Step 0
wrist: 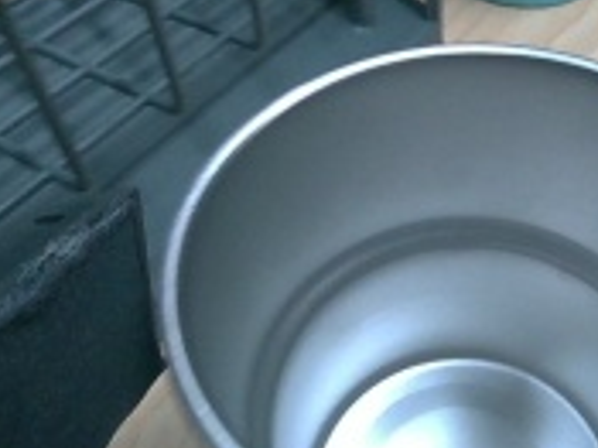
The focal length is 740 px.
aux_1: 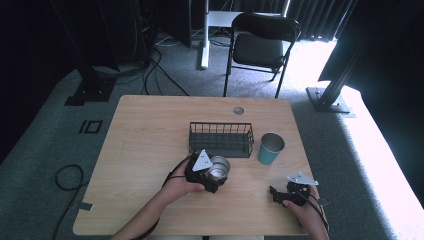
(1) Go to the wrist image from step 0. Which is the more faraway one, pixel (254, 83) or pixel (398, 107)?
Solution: The more distant is pixel (254, 83).
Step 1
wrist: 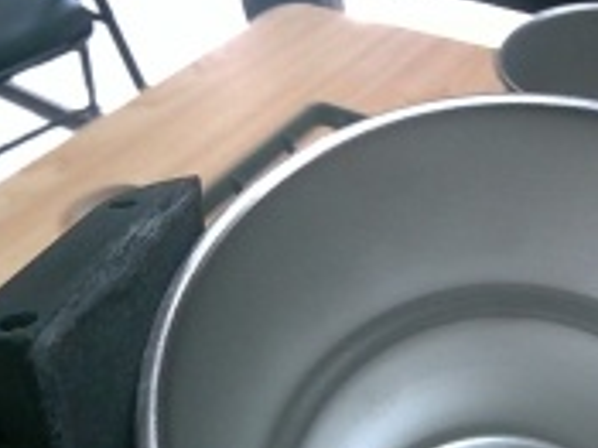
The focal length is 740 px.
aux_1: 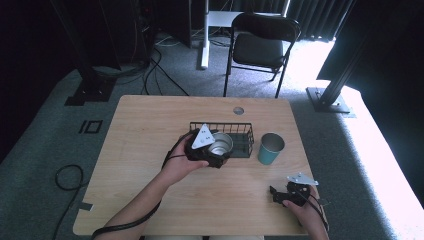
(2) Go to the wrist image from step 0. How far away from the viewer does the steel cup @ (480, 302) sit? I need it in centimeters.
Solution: Roughly 14.5 cm from the viewpoint.
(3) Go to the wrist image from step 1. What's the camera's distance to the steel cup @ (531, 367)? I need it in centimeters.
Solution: Estimated at 10.5 cm.
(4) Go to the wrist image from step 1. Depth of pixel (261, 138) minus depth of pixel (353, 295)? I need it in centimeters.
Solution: 36.0 cm more distance.
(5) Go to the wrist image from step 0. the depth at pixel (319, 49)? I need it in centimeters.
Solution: It's about 22.0 cm away.
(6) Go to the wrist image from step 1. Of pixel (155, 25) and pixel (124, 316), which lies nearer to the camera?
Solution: That's pixel (124, 316).
